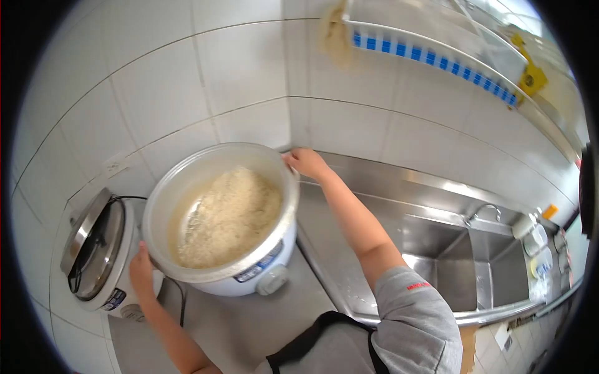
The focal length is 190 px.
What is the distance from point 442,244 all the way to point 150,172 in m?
1.440

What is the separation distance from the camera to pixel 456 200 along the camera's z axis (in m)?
0.713

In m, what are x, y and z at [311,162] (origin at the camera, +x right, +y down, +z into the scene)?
(0.020, -0.066, 0.433)

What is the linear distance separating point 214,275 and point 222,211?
28.2 centimetres

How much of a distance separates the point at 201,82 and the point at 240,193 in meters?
0.391

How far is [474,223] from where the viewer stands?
0.642 metres

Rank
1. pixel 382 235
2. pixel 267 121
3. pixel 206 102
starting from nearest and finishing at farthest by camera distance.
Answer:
pixel 382 235 → pixel 206 102 → pixel 267 121

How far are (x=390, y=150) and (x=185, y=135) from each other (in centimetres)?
77.9

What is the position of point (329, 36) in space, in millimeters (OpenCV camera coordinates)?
(75, -429, 397)

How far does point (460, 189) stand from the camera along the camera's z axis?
656mm

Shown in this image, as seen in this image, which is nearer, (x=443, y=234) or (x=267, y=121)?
(x=267, y=121)

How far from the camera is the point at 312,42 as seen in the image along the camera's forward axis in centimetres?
47.5

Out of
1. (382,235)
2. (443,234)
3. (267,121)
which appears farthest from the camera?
(443,234)

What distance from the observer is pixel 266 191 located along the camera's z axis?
619mm

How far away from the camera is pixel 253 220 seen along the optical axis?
553 millimetres

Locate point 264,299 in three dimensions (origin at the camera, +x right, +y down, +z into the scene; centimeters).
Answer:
(-13.5, 37.6, 58.2)

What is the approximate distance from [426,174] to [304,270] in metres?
0.666

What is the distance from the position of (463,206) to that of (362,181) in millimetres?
684

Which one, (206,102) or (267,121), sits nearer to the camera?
(206,102)

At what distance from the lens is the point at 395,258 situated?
0.308 meters

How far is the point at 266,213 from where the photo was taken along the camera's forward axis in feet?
1.892

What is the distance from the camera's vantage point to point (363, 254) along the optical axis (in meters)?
0.363
